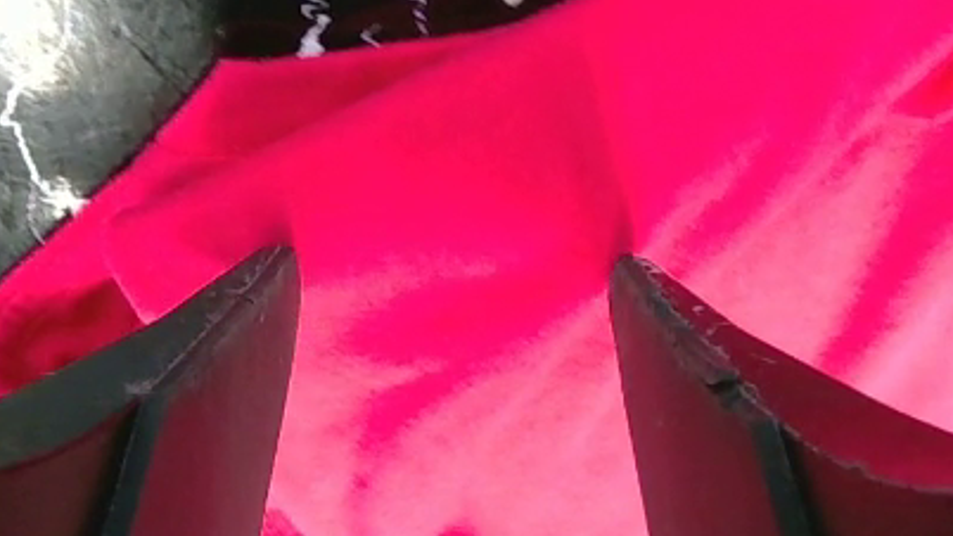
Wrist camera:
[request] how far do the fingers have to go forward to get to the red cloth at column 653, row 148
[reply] The red cloth at column 653, row 148: 1.5 cm.
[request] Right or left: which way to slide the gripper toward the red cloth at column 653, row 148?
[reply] Easy: right.
